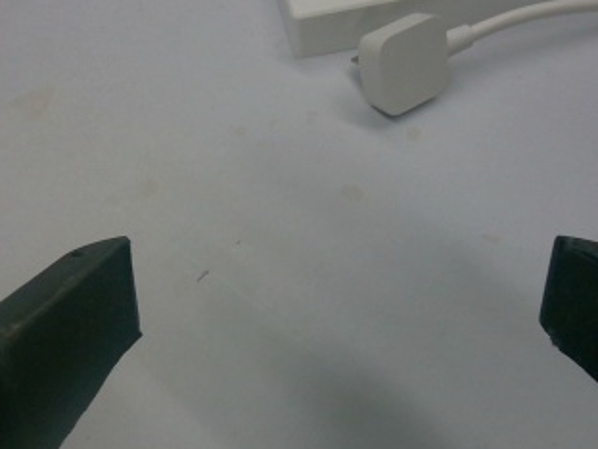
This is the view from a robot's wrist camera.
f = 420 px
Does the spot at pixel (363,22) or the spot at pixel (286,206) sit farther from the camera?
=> the spot at pixel (363,22)
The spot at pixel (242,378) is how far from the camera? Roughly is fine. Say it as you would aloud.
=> fourteen centimetres
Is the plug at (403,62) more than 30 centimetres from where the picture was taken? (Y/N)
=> N
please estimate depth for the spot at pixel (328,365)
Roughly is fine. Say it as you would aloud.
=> fifteen centimetres
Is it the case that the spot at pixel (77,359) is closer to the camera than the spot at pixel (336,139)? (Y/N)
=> Y
